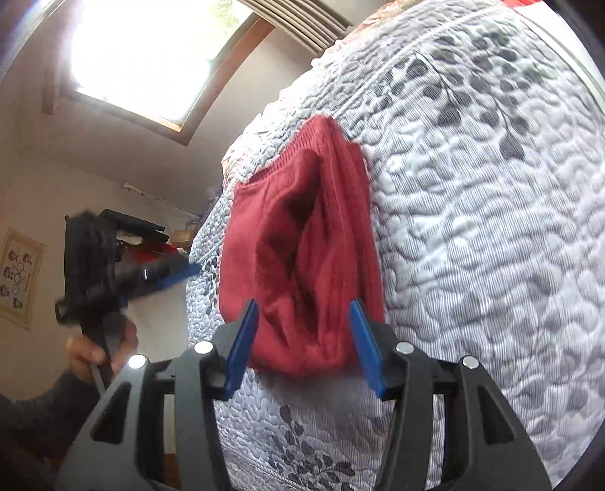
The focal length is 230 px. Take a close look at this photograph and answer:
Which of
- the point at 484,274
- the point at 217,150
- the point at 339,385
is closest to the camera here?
the point at 484,274

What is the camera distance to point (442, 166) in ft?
0.508

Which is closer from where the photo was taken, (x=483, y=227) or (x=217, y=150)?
(x=483, y=227)

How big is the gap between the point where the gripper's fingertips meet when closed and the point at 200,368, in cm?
7.3

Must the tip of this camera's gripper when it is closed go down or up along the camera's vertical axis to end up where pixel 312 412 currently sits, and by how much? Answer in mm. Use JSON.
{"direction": "down", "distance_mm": 139}

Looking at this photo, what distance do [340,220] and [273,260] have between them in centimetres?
7.2

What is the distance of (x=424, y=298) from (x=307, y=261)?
4.02 inches

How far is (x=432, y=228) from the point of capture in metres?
0.160

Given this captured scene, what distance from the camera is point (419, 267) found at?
0.535ft

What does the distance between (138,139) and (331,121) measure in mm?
2409

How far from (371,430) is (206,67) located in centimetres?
218.5

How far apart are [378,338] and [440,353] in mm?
88

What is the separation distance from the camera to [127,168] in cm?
192.5

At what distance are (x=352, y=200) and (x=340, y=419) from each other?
0.204 metres

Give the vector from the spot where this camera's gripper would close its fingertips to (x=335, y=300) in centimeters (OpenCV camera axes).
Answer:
(2.2, 0.2, 3.8)

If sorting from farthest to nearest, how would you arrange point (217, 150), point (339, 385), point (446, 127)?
1. point (217, 150)
2. point (339, 385)
3. point (446, 127)

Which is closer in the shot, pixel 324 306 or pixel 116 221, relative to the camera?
pixel 324 306

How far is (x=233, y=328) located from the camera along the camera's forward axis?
3.75 inches

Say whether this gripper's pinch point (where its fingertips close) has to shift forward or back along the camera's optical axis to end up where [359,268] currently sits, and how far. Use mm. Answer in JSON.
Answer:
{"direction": "forward", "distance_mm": 47}

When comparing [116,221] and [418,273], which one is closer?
[418,273]

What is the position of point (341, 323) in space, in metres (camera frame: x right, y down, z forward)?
(0.027, 0.055, 0.162)

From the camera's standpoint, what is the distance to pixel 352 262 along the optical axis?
17.2 cm

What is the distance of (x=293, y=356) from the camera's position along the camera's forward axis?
0.174m

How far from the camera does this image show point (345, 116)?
24.7cm

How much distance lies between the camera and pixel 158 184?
87.35 inches

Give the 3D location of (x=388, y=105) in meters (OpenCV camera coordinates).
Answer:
(0.087, -0.146, 0.196)

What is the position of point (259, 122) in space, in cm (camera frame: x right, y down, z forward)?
(-26.0, -73.3, 119.9)
